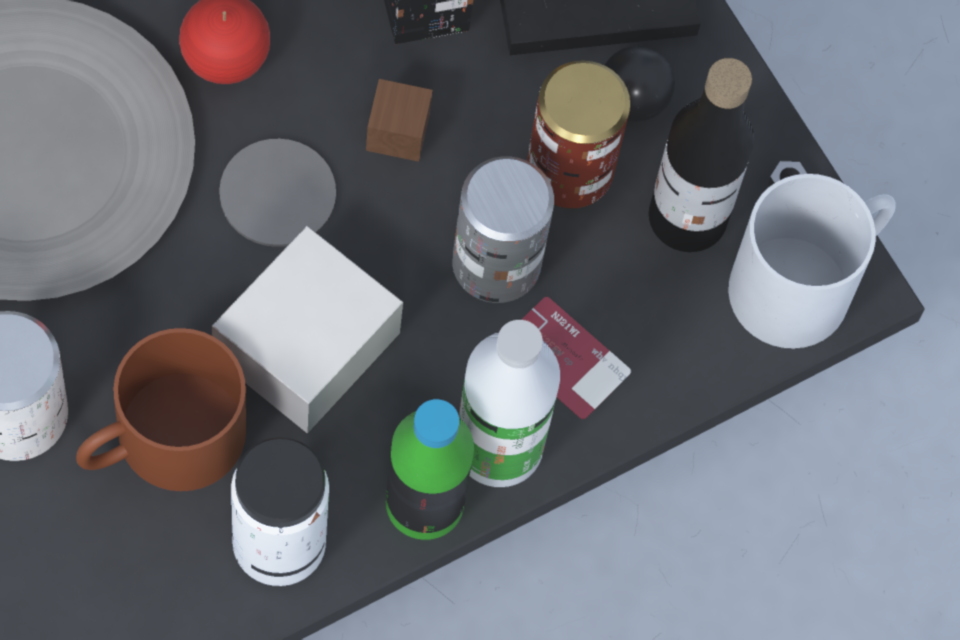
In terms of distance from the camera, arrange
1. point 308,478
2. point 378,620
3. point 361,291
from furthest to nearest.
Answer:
point 378,620, point 361,291, point 308,478

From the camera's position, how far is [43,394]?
2.206 meters

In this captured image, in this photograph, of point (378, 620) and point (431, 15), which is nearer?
point (431, 15)

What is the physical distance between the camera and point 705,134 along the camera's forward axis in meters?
2.240

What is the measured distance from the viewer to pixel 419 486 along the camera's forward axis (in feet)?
7.197

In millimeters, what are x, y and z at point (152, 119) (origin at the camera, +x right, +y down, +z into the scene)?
(-245, -150, 2395)

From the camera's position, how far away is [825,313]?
2.315m

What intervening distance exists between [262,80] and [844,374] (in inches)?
32.80

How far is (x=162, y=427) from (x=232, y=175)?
206 millimetres

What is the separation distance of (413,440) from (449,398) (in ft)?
0.564

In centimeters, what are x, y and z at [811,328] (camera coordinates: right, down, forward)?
(24.1, 0.6, 233.6)

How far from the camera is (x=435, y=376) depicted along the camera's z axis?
7.689 ft

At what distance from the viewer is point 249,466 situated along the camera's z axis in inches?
85.04

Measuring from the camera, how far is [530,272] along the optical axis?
91.82 inches

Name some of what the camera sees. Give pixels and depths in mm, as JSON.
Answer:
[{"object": "card", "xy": [577, 359], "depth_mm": 2355}, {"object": "bottle", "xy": [429, 471], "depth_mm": 2178}]

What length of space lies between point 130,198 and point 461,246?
255 millimetres

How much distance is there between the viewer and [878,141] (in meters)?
3.137

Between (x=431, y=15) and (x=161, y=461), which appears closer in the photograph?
(x=161, y=461)
